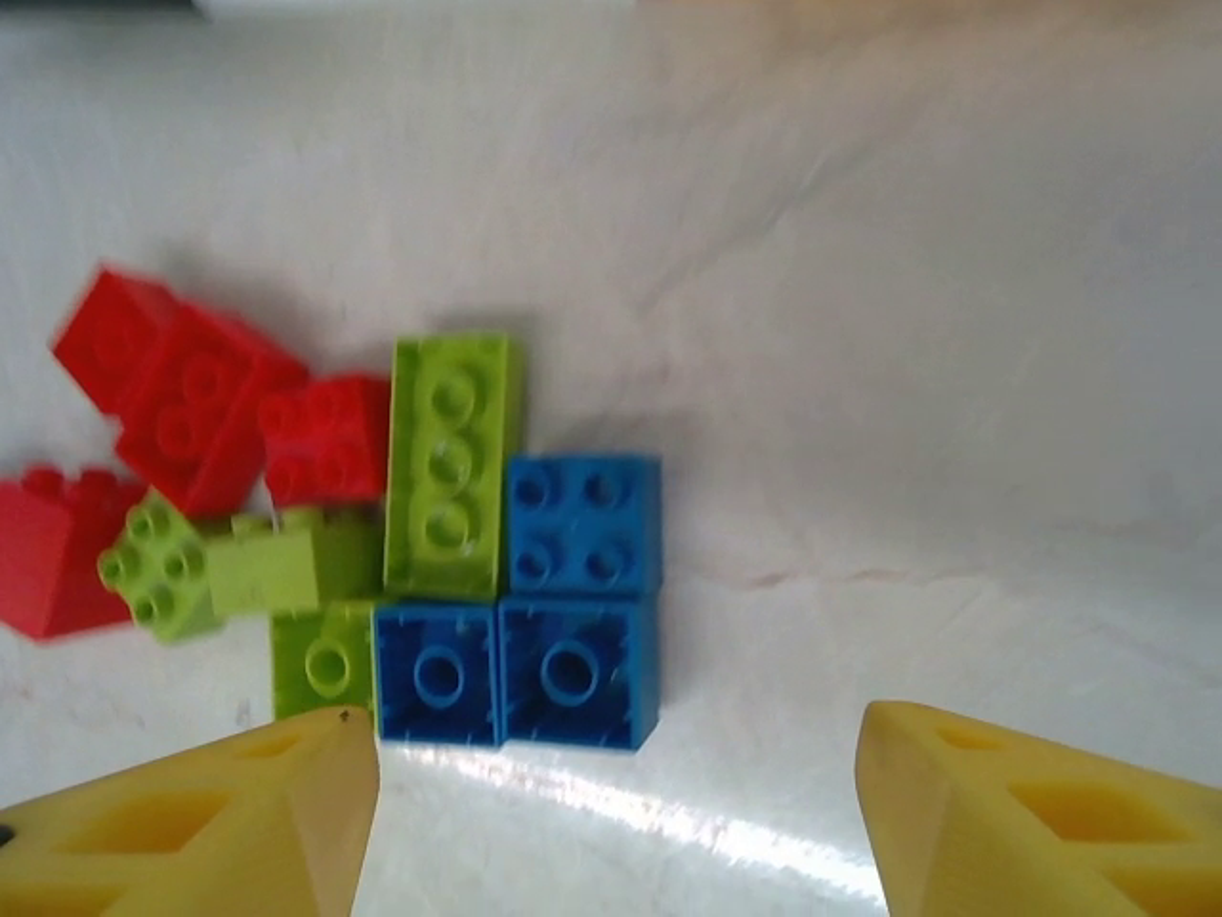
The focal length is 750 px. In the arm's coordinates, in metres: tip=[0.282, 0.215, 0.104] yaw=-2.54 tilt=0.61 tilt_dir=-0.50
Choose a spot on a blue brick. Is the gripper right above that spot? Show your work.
Blue brick: pixel (579, 658)
Spot straight below the gripper: (724, 639)
Error right in the picture ≈ -0.030 m
Error up in the picture ≈ -0.003 m
Picture right, in the arm's axes = (cos(yaw), sin(yaw)) = (cos(-2.54), sin(-2.54)) = (-0.824, -0.566)
Picture up, in the arm's axes = (-sin(yaw), cos(yaw)) = (0.566, -0.824)
Move = error right × picture right + error up × picture up = -0.030 × (-0.824, -0.566) + (-0.003) × (0.566, -0.824) = (0.023, 0.019) m
New position = tip + move = (0.282, 0.215) + (0.023, 0.019) = (0.305, 0.234) m
Distance to move = √(0.023² + 0.019²) = 0.030 m
Lined up (within 0.02 m)? 0.030 ≥ 0.02, so no
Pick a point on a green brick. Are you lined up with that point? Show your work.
Green brick: pixel (455, 402)
Spot straight below the gripper: (724, 639)
Error right in the picture ≈ -0.063 m
Error up in the picture ≈ 0.058 m
Picture right, in the arm's axes = (cos(yaw), sin(yaw)) = (cos(-2.54), sin(-2.54)) = (-0.824, -0.566)
Picture up, in the arm's axes = (-sin(yaw), cos(yaw)) = (0.566, -0.824)
Move = error right × picture right + error up × picture up = -0.063 × (-0.824, -0.566) + 0.058 × (0.566, -0.824) = (0.085, -0.012) m
New position = tip + move = (0.282, 0.215) + (0.085, -0.012) = (0.367, 0.203) m
Distance to move = √(0.085² + (-0.012)²) = 0.086 m
Lined up (within 0.02 m)? 0.086 ≥ 0.02, so no
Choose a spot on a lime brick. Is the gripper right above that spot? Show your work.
Lime brick: pixel (155, 564)
Spot straight below the gripper: (724, 639)
Error right in the picture ≈ -0.152 m
Error up in the picture ≈ 0.017 m
Picture right, in the arm's axes = (cos(yaw), sin(yaw)) = (cos(-2.54), sin(-2.54)) = (-0.824, -0.566)
Picture up, in the arm's axes = (-sin(yaw), cos(yaw)) = (0.566, -0.824)
Move = error right × picture right + error up × picture up = -0.152 × (-0.824, -0.566) + 0.017 × (0.566, -0.824) = (0.135, 0.072) m
New position = tip + move = (0.282, 0.215) + (0.135, 0.072) = (0.417, 0.287) m
Distance to move = √(0.135² + 0.072²) = 0.153 m
Lined up (within 0.02 m)? 0.153 ≥ 0.02, so no
